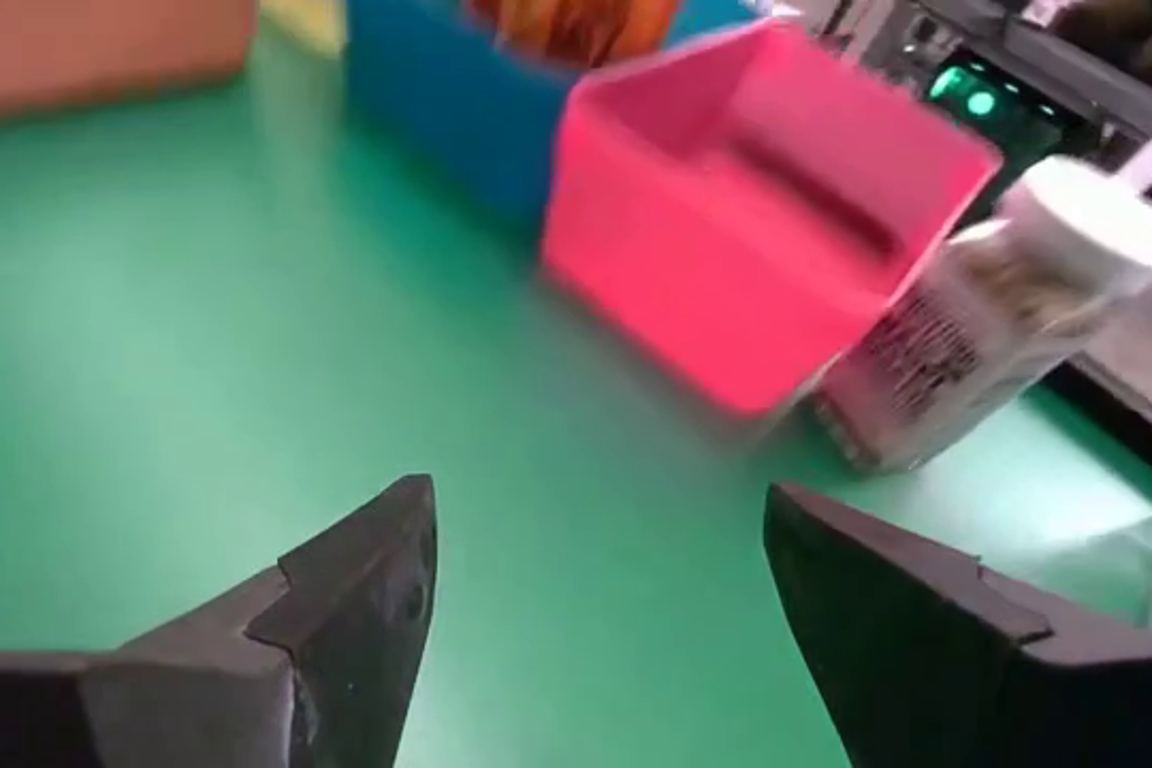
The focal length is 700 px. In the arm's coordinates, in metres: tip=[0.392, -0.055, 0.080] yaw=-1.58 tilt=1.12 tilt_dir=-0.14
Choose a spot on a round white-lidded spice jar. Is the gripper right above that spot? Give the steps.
Round white-lidded spice jar: pixel (990, 310)
Spot straight below the gripper: (502, 684)
Offset right in the picture ≈ 0.127 m
Offset up in the picture ≈ 0.094 m
Picture right, in the arm's axes = (cos(yaw), sin(yaw)) = (cos(-1.58), sin(-1.58)) = (-0.009, -1.000)
Picture up, in the arm's axes = (-sin(yaw), cos(yaw)) = (1.000, -0.009)
Move = offset right * picture right + offset up * picture up = 0.127 * (-0.009, -1.000) + 0.094 * (1.000, -0.009) = (0.093, -0.128) m
Target = tip + move = (0.392, -0.055) + (0.093, -0.128) = (0.485, -0.183) m
Distance to move = sqrt(0.093^2 + (-0.128)^2) = 0.158 m
Lined up (within 0.02 m)? 0.158 >= 0.02, so no
